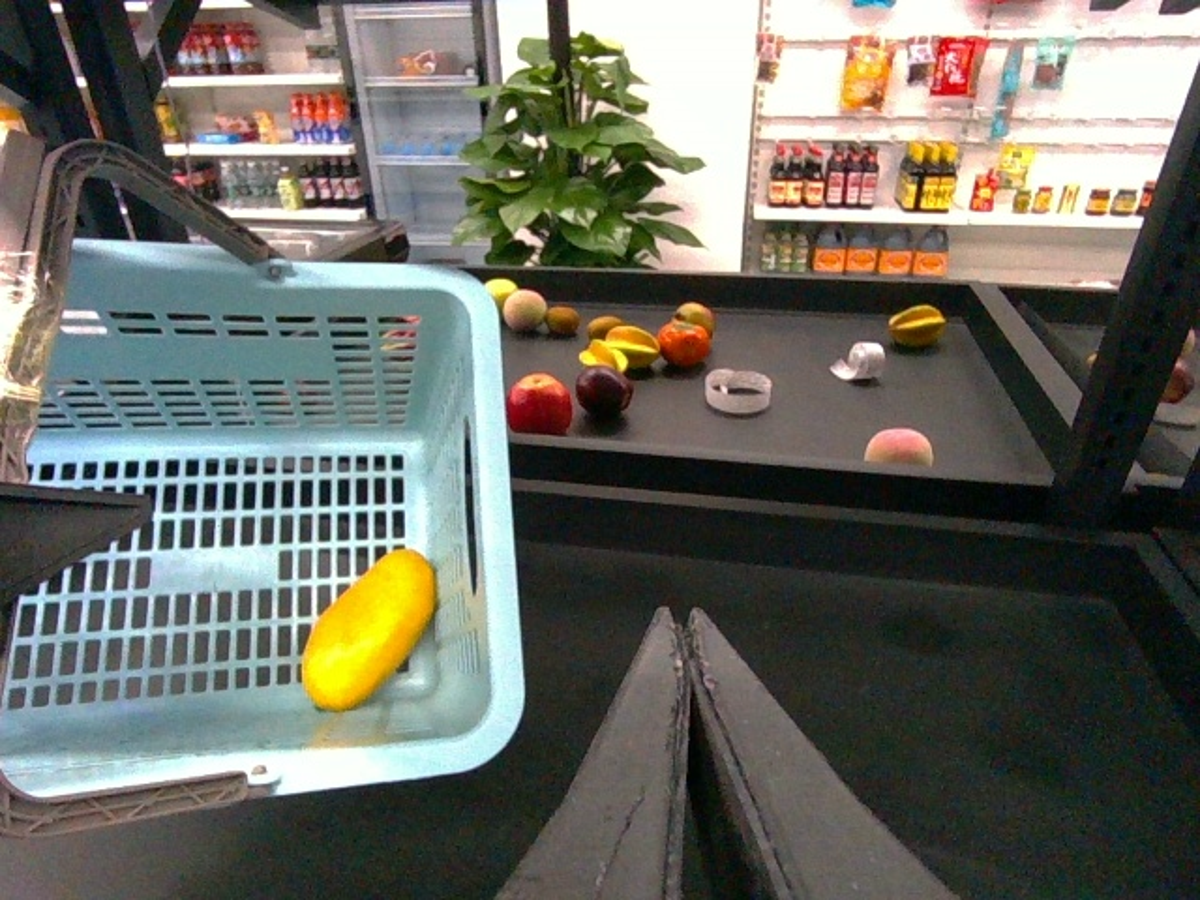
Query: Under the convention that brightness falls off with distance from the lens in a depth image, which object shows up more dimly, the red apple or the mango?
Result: The red apple
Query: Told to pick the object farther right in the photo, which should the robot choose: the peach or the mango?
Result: The peach
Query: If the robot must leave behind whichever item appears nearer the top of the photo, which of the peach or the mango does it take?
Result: The mango
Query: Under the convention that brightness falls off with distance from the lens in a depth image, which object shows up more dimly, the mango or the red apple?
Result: The red apple
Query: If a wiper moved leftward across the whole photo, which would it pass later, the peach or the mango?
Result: The mango
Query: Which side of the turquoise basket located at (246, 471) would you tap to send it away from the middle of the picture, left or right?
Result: Right
